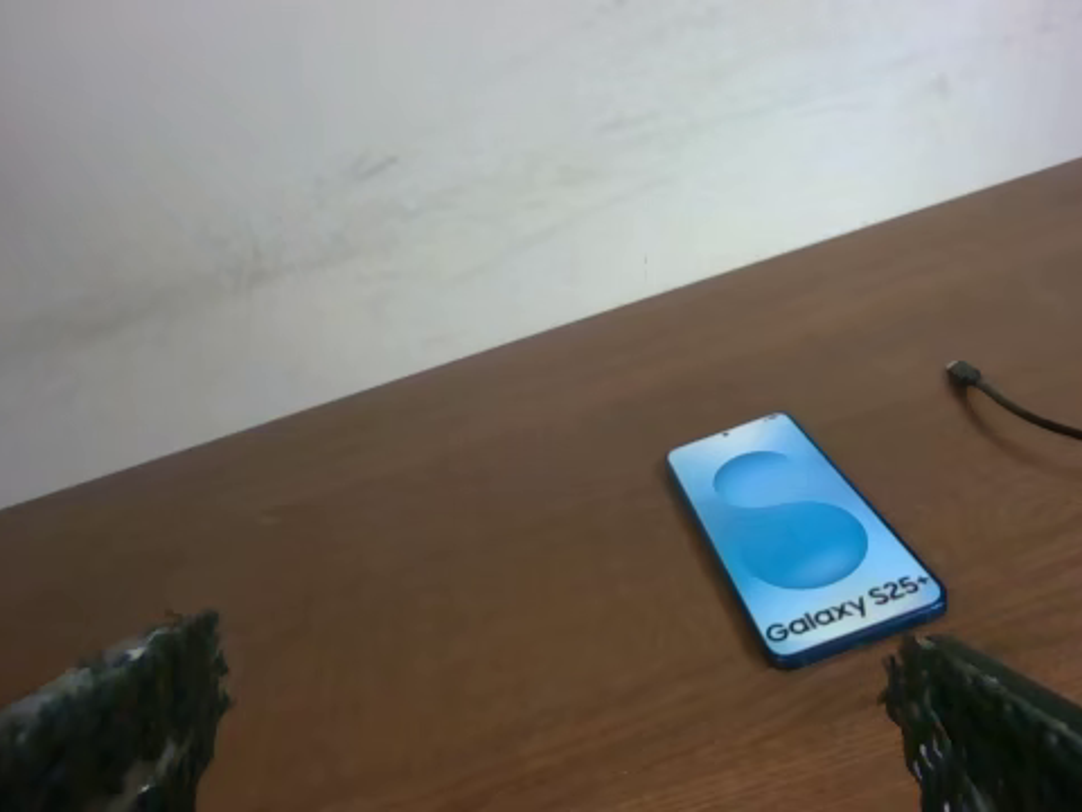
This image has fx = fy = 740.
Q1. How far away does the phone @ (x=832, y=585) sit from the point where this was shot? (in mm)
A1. Somewhere near 305 mm.

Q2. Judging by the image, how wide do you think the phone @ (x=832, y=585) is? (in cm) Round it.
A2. Somewhere near 7 cm.

